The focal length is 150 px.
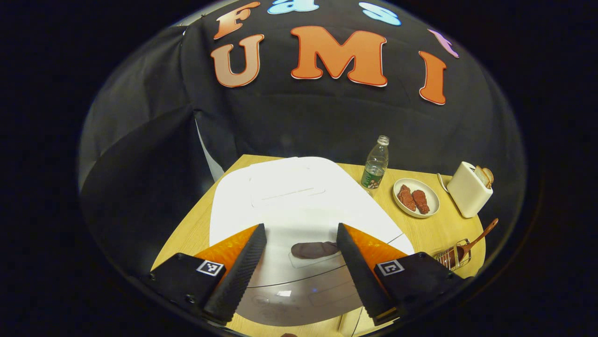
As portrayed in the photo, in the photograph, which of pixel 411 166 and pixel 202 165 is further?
pixel 202 165

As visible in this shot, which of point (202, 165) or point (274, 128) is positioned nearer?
point (274, 128)

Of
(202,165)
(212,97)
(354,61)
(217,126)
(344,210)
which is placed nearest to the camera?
(344,210)

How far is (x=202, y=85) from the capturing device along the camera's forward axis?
58.4 centimetres

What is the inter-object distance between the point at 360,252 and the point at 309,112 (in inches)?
22.79

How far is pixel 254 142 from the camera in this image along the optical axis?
76.2 centimetres

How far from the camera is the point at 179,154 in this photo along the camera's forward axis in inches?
25.58

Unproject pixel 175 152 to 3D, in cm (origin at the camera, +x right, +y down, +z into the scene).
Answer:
(-68.1, -10.8, 61.3)

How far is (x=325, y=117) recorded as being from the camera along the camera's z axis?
0.559 m

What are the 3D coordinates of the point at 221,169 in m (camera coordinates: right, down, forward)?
(-0.557, -0.007, 0.970)

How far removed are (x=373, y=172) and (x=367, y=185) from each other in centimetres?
5.4

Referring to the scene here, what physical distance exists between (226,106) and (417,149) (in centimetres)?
98.8

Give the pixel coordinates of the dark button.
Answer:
[314, 249]

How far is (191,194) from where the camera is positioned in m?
0.778

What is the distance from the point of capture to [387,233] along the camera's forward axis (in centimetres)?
14.0

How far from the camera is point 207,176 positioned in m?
0.936

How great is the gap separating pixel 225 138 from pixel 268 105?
439 mm

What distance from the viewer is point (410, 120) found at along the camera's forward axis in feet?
1.495
